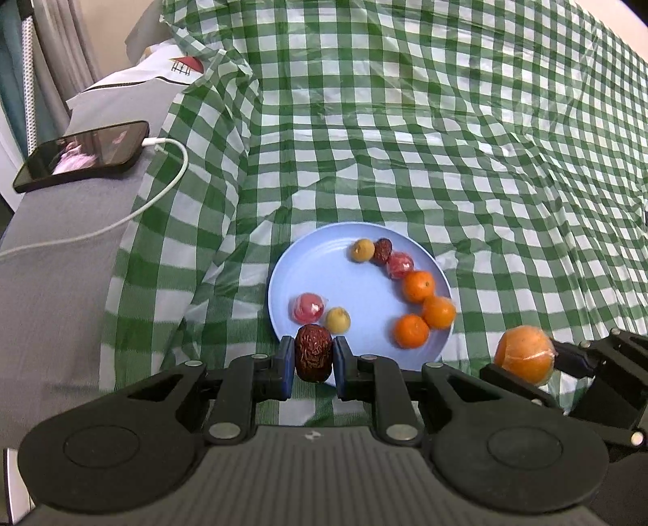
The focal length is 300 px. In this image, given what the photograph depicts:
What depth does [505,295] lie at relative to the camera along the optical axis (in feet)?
1.091

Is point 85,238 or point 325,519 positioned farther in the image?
point 85,238

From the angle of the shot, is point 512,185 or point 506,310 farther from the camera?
point 512,185

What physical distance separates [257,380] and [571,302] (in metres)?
0.451

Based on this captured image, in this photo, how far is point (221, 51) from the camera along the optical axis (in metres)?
0.309

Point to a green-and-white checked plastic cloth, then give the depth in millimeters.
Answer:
(445,162), 470 millimeters

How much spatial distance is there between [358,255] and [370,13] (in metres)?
0.477

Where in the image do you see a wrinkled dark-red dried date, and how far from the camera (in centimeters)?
[312, 358], 13.4 centimeters

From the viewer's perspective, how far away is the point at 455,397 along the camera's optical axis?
0.070m

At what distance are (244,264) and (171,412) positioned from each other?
0.953 ft

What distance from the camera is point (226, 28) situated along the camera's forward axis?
1.379 ft

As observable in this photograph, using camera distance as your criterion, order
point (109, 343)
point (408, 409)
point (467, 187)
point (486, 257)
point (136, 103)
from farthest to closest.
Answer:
point (467, 187) → point (486, 257) → point (136, 103) → point (109, 343) → point (408, 409)

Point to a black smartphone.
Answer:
(84,155)

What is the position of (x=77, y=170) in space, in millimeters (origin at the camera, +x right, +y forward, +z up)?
(-217, 200, 91)

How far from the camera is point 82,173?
20.2 cm

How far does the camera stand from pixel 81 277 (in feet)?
0.568

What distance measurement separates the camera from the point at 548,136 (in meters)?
0.524

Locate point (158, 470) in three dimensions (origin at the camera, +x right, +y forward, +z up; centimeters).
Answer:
(-2.9, 4.2, -3.8)

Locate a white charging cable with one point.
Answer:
(160, 195)

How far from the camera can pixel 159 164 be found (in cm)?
26.2

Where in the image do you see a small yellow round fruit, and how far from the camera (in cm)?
(361, 251), 34.3 cm

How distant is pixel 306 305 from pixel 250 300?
6.6 cm

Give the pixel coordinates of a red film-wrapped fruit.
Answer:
[401,264]
